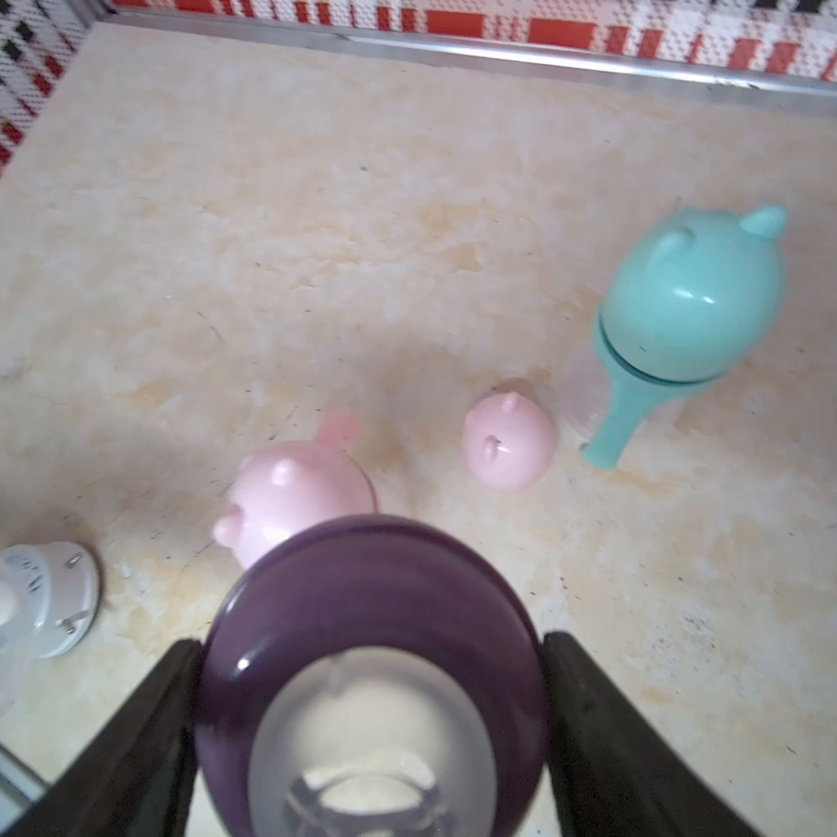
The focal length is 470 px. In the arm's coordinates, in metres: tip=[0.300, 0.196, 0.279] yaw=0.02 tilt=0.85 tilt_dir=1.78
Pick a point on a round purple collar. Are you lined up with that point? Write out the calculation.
Round purple collar: pixel (375, 572)
Going straight down, the gripper lands at: (370, 679)
Offset right in the image ~ 0.004 m
Offset up in the image ~ 0.018 m
Image right, in the arm's axes = (cos(yaw), sin(yaw)) = (cos(0.02), sin(0.02)) = (1.000, 0.020)
Image up, in the arm's axes = (-sin(yaw), cos(yaw)) = (-0.020, 1.000)
Move = offset right * image right + offset up * image up = 0.004 * (1.000, 0.020) + 0.018 * (-0.020, 1.000) = (0.004, 0.018) m
Goal = tip + move = (0.300, 0.196) + (0.004, 0.018) = (0.304, 0.214) m
Length of the move = sqrt(0.004**2 + 0.018**2) = 0.018 m
Lined up (within 0.02 m)? 0.018 < 0.02, so yes
